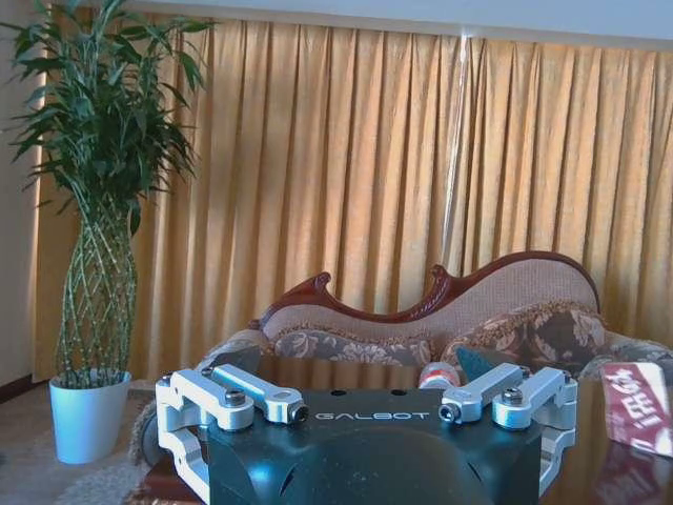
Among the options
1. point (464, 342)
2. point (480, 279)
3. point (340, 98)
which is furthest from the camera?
point (340, 98)

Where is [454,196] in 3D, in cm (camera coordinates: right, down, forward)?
(71.7, -37.9, 254.6)

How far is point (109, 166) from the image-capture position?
5.894 ft

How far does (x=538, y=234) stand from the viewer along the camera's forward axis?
2597 mm

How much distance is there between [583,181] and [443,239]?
956mm

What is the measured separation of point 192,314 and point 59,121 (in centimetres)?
127.8

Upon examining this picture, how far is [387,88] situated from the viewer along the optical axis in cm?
253.6

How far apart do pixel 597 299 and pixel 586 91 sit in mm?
1379

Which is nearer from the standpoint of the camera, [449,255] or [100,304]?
[100,304]

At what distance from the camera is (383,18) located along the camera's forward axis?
2363 millimetres

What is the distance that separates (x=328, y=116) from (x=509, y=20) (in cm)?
111.1

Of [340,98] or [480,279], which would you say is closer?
[480,279]

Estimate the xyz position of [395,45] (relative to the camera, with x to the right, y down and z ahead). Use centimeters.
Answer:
(35.4, -129.8, 252.3)

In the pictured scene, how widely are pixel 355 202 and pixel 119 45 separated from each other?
1.43 m

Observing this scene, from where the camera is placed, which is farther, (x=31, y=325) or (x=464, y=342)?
(x=31, y=325)

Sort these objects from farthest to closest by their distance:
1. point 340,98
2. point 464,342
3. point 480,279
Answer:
point 340,98, point 480,279, point 464,342

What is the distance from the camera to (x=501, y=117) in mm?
2561

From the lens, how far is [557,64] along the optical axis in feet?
8.39

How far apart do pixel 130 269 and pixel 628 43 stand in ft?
10.03

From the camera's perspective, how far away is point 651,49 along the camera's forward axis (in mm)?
2544

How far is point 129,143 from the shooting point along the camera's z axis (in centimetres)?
180.7

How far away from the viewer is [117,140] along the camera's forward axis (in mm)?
1794

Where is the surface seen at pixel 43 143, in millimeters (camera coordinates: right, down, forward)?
(-1265, -491, 1765)
